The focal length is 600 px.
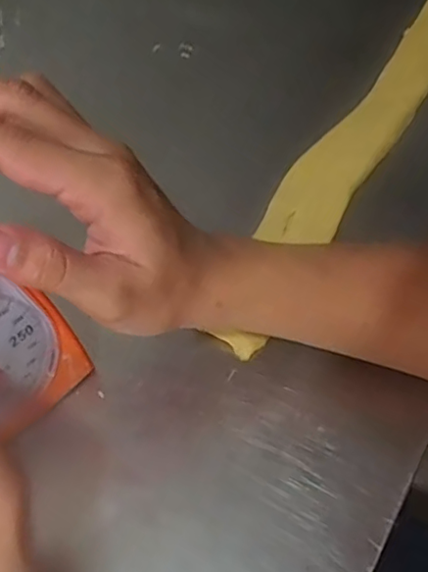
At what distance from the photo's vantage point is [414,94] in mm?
557

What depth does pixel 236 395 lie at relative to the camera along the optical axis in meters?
0.37

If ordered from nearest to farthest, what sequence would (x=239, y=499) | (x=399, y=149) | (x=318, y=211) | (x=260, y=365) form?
(x=239, y=499) < (x=260, y=365) < (x=318, y=211) < (x=399, y=149)

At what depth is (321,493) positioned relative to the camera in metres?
0.34

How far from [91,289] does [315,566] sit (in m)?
0.19

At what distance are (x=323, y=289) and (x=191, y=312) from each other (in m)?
0.08

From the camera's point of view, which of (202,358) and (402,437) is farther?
(202,358)

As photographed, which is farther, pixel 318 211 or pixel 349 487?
pixel 318 211

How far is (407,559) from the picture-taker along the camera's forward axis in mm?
534

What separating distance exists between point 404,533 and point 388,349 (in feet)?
0.92

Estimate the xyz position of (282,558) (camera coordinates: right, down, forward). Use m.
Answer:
(0.037, 0.145, 0.310)

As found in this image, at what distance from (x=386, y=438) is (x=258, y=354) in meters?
0.09

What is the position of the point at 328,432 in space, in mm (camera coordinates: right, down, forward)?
(68, 88, 357)

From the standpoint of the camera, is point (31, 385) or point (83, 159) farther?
point (31, 385)

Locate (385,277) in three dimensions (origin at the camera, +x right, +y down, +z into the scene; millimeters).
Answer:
(93, -4, 339)

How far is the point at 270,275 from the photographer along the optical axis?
32.6 cm

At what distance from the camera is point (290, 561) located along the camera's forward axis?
1.016ft

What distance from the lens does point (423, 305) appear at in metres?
0.34

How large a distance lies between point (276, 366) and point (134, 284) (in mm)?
142

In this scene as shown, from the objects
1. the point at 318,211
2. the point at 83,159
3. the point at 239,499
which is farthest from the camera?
the point at 318,211

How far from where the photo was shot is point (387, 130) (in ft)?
1.69

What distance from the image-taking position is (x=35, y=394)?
1.157 ft

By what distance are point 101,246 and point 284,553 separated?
0.617 feet
